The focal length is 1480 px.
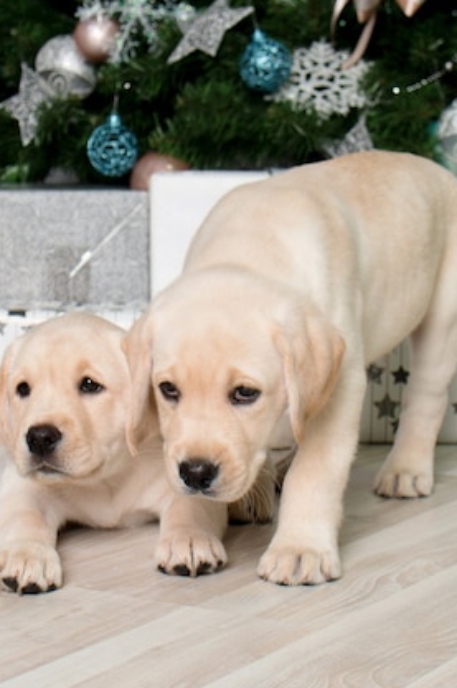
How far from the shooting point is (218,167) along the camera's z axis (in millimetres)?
3601

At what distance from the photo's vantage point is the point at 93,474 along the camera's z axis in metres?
2.08

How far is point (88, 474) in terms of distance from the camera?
6.74 ft

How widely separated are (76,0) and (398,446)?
1674 mm

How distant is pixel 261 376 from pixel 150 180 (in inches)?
56.1

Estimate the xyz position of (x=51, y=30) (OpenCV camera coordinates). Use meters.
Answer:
(-0.44, -0.78, 3.71)

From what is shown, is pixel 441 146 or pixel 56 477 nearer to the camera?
pixel 56 477

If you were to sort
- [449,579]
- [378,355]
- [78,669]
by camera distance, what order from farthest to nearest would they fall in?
[378,355] → [449,579] → [78,669]

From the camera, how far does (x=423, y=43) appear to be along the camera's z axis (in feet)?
11.1

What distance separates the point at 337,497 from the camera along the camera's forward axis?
206 cm

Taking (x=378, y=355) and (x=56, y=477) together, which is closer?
(x=56, y=477)

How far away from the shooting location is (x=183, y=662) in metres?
1.64

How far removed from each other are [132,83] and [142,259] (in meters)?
0.49

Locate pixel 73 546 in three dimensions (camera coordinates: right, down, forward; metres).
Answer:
(-0.23, 0.30, 2.17)

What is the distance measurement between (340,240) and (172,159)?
4.48ft

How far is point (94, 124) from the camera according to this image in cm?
358

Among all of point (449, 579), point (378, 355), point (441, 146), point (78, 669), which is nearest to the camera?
point (78, 669)

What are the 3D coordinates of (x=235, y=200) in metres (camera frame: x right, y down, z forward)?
(0.01, -0.22, 2.26)

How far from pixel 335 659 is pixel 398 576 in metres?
0.38

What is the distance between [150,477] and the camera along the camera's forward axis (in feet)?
7.22

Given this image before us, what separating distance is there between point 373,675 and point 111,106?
2343 mm

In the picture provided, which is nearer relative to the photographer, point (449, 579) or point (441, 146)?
point (449, 579)

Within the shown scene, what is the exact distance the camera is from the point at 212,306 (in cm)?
191
